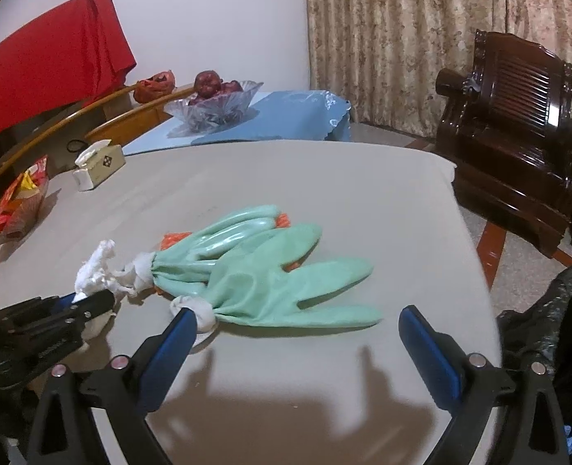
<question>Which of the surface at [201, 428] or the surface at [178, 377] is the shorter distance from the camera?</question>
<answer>the surface at [201, 428]</answer>
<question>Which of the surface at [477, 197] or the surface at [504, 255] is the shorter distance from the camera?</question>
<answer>the surface at [504, 255]</answer>
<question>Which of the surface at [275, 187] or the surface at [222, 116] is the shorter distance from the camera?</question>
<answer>the surface at [275, 187]</answer>
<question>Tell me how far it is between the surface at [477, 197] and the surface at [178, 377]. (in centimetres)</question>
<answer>130.7 centimeters</answer>
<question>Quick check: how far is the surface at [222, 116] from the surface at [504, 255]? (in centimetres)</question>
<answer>113.0 centimeters</answer>
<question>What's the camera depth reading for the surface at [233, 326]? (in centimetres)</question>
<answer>17.3 centimeters</answer>
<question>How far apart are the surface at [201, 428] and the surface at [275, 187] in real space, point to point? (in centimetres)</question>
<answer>26.8 centimeters</answer>
